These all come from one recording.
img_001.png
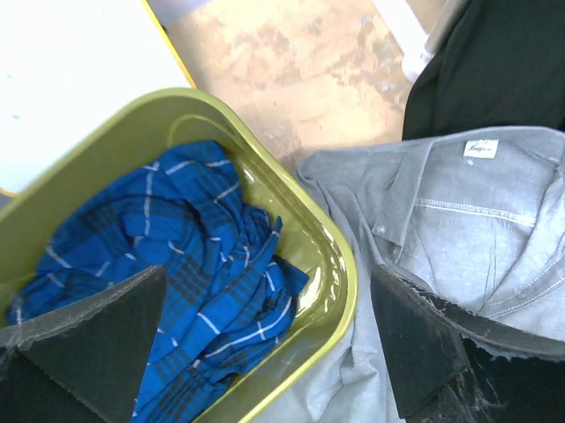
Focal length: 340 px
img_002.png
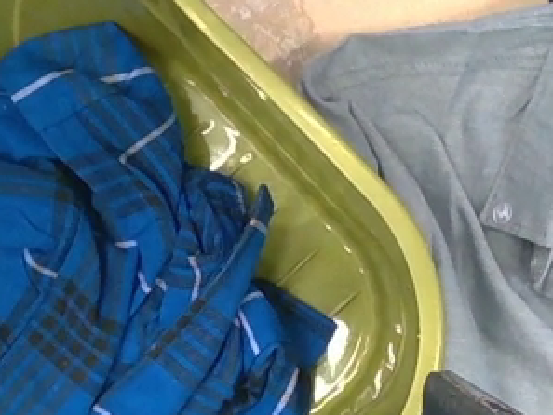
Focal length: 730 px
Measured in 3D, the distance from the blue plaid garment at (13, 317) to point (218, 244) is 4.4 in.
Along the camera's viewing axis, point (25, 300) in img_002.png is 14.2 in out.
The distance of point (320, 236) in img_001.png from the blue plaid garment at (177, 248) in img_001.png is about 6.4 in.
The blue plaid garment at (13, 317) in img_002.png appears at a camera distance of 14.2 in.
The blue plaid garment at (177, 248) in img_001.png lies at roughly 14.9 in from the camera.
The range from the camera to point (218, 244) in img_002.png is 14.1 in.
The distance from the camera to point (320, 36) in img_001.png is 18.8 in.
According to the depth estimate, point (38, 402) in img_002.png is 13.9 in from the camera.
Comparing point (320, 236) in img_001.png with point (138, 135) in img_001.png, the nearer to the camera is point (138, 135) in img_001.png.
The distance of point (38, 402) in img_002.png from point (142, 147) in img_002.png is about 5.5 in.
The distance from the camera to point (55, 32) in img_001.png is 14.8 in.
